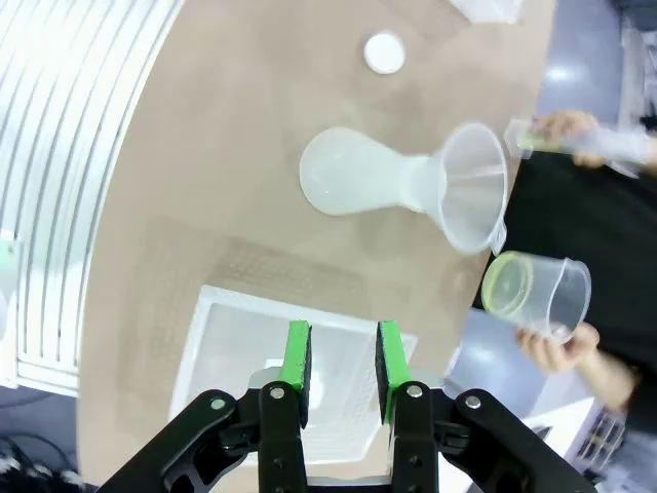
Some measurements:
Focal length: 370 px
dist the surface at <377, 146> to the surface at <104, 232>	11.7in
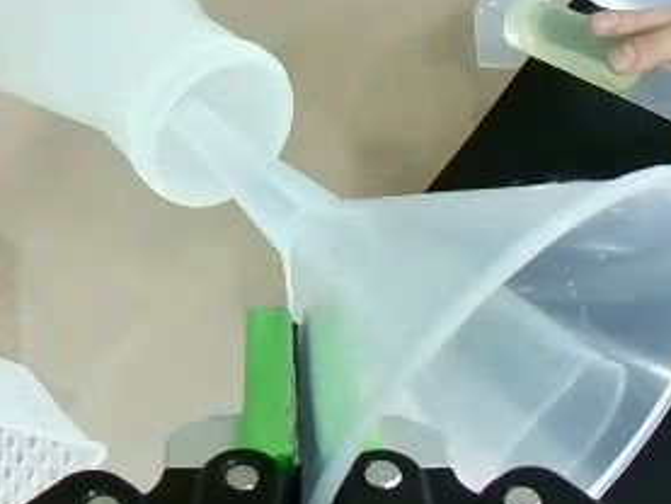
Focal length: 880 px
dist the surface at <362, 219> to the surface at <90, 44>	4.8in
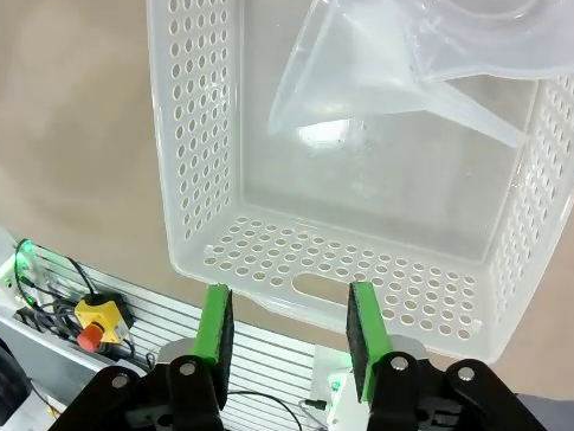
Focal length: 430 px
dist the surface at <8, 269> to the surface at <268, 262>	28.3in
